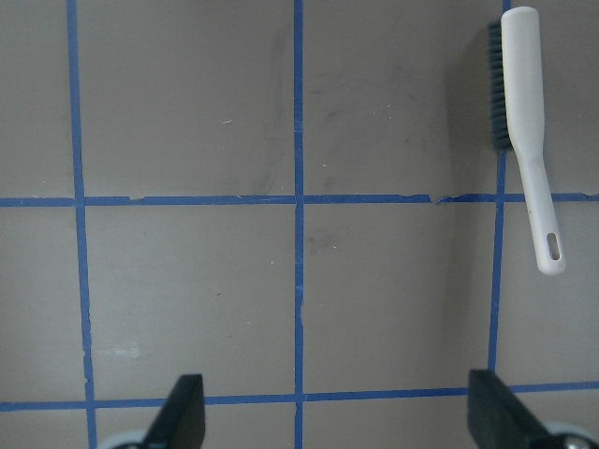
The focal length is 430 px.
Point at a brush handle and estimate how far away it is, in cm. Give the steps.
Pixel: (539, 205)
Endpoints: (531, 158), (553, 274)
Apparent size = √((553 - 531)² + (274 - 158)²) = 118 px
Physical size ≈ 12.0 cm
Distance from the camera = focal length × physical size / apparent size = 430 × 12.0 / 118 = 43.7 cm
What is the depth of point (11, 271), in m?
0.485
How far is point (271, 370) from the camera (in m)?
0.518
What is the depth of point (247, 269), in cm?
50.2
